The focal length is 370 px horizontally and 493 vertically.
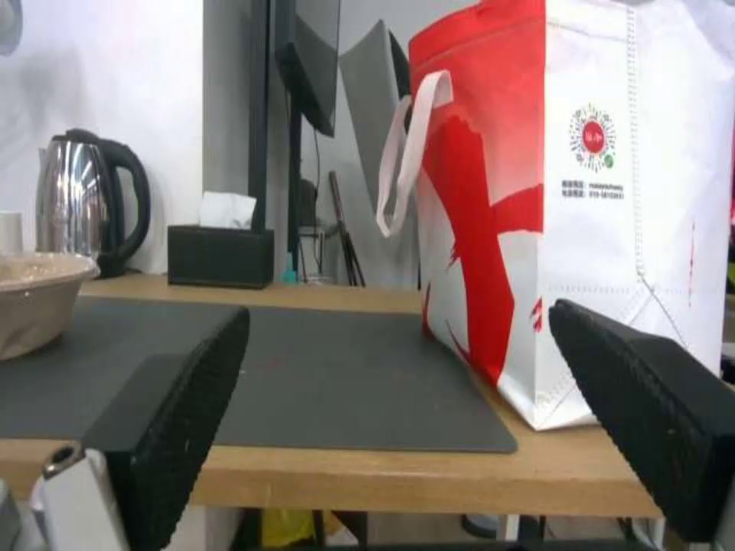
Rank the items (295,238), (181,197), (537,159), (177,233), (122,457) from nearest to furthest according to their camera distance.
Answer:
(122,457) → (537,159) → (177,233) → (181,197) → (295,238)

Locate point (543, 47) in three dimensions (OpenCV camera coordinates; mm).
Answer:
(142, -138, 302)

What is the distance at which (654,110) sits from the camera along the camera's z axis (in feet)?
1.04

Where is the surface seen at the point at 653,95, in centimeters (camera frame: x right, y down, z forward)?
(24.2, -11.4, 31.6)

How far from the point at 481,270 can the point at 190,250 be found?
66.2cm

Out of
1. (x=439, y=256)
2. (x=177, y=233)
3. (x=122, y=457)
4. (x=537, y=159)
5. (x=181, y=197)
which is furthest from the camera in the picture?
(x=181, y=197)

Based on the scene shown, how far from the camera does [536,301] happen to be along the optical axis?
30.9 cm

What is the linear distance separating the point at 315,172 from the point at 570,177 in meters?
2.54

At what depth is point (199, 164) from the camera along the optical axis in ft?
2.93

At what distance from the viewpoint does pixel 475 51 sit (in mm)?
322

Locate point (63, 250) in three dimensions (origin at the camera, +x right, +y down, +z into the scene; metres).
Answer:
(-0.631, -0.035, 0.757)

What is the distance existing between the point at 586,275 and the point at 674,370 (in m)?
0.26

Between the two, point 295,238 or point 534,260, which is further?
point 295,238

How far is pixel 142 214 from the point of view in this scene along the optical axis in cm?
83.8

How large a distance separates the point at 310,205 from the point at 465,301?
6.098ft

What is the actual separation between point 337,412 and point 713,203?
36.4cm

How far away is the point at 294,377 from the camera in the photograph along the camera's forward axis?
405 millimetres

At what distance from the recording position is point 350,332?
1.852 feet

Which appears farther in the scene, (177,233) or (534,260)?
(177,233)

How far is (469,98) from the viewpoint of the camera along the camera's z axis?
33.0 cm

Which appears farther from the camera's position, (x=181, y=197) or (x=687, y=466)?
(x=181, y=197)

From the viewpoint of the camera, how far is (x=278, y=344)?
495 mm

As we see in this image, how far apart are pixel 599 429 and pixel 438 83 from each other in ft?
0.91
